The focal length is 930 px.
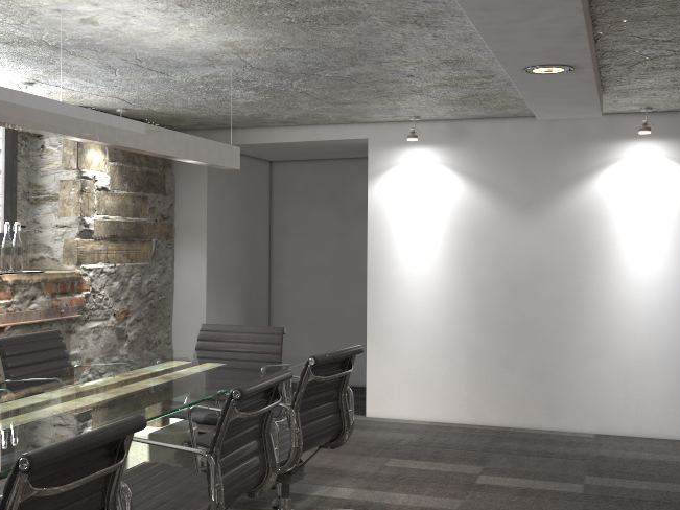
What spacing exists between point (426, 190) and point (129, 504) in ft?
15.2

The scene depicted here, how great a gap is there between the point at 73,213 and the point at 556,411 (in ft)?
11.5

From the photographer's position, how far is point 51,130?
121 inches

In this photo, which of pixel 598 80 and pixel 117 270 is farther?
pixel 117 270

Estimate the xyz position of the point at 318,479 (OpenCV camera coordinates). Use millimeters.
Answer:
(-119, 1199, 4990)

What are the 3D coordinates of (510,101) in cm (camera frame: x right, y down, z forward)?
(106, -95, 580)

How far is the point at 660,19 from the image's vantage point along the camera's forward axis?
12.1ft

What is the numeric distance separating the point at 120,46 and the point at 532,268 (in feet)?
11.3

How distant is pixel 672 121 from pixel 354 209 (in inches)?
116

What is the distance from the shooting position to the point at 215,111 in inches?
245

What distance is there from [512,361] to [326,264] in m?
2.33

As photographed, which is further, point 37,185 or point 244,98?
point 37,185

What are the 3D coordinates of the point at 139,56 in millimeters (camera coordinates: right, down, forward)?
(-963, -951, 4386)

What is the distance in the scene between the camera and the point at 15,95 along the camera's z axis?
287 centimetres

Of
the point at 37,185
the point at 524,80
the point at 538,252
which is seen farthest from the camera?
the point at 538,252

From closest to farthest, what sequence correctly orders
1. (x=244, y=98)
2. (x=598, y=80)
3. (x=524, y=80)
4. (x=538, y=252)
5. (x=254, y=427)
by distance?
(x=254, y=427) < (x=524, y=80) < (x=598, y=80) < (x=244, y=98) < (x=538, y=252)

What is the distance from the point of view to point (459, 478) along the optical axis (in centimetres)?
507

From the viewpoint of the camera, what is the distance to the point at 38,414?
9.57 ft

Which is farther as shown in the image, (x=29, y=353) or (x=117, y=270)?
(x=117, y=270)

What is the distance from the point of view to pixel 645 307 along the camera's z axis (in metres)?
6.25

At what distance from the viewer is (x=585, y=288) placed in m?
6.35

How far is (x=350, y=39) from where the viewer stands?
4013mm

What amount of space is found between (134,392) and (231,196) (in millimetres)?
4351
